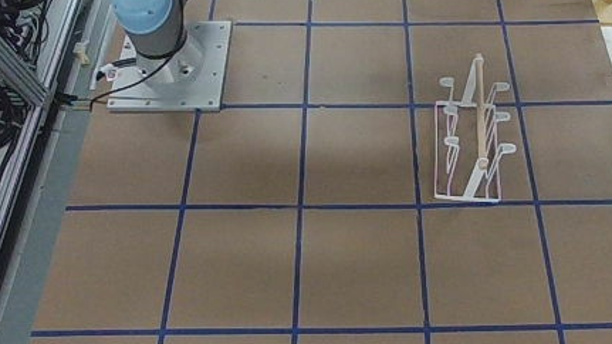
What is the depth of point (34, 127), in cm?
193.5
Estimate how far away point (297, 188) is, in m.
1.082
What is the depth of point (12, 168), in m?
1.842
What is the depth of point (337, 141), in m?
1.137
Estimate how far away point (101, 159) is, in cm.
111.4
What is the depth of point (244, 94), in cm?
119.4
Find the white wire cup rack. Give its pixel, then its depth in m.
(466, 147), 1.118 m
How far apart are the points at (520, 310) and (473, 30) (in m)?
0.662
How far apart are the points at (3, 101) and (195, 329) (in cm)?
148.5
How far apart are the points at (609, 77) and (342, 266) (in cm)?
75.4
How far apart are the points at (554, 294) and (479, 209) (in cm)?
20.7
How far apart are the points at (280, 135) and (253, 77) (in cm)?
17.3
